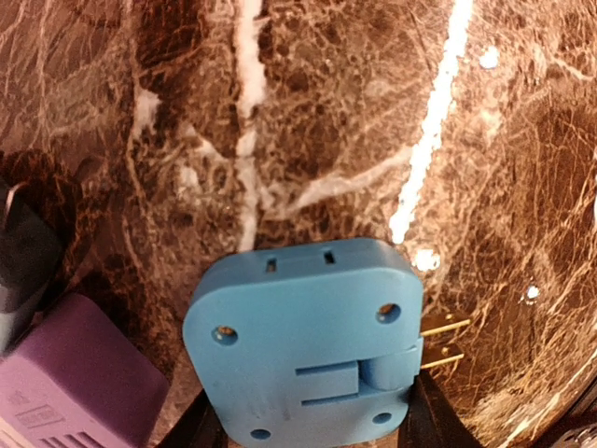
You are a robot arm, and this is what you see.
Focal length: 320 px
camera distance: the spot at (x=519, y=369) less than the spot at (x=67, y=95)? Answer yes or no.
no
Find the distance between the spot at (x=497, y=200) and the camera. Report lengths in centimeters. A rough figure will do.
7 centimetres
Under 20 centimetres from the camera, the spot at (x=541, y=143)? Answer yes or no.
yes
Distance of the spot at (x=254, y=124) from the lens? Report lengths in centimeters. A rough figure will do.
7 centimetres
Please tell me the depth of the spot at (x=282, y=259) as seen from the camera. Report lengths in centimeters. A rough figure will do.
7 centimetres
How far is the spot at (x=238, y=421) from where the picture was taken? Report lengths in centimeters. A rough figure will do.
8 centimetres
